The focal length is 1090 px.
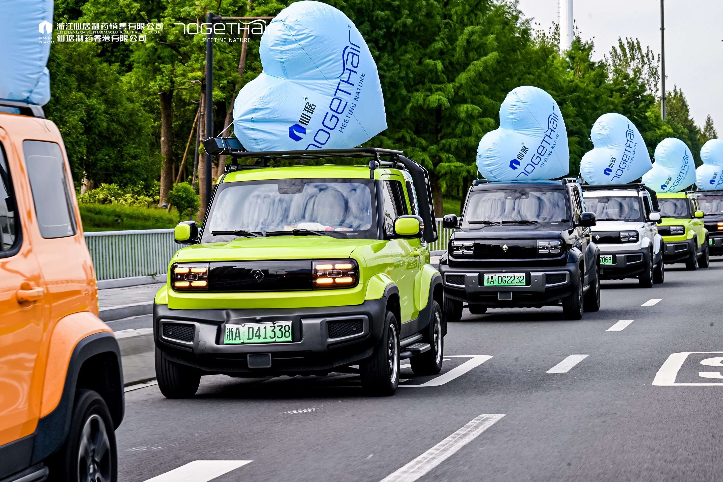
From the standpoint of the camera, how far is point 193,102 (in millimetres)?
50000

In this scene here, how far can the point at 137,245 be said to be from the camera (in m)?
24.2

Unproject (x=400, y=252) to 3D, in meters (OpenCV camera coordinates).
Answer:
(0.34, 0.10, 9.40)

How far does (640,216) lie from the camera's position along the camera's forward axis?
22781 mm

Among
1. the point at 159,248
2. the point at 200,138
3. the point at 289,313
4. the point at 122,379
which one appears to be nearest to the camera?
the point at 122,379

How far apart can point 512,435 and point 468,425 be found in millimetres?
487

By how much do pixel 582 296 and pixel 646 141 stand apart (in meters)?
65.1

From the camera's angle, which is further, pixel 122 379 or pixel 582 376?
pixel 582 376

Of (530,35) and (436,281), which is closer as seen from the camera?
(436,281)

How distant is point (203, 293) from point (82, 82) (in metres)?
40.9

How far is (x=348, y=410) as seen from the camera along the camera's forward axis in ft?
27.1

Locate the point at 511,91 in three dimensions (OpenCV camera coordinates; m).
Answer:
(2.66, -2.64, 19.23)

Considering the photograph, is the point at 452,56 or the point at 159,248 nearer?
the point at 159,248

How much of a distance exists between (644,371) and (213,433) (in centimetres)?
468

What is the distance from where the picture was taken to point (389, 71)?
45.9m

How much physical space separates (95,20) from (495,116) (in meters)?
18.3

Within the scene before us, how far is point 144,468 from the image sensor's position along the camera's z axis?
6.25 meters

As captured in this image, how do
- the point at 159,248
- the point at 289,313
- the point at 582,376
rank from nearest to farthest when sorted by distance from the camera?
the point at 289,313, the point at 582,376, the point at 159,248

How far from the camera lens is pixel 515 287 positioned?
51.3 feet

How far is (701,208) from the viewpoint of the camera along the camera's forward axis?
33719 mm

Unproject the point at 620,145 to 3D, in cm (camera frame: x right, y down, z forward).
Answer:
(655, -240, 2744)

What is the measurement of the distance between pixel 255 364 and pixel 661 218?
18080 millimetres

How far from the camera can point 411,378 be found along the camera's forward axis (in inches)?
404
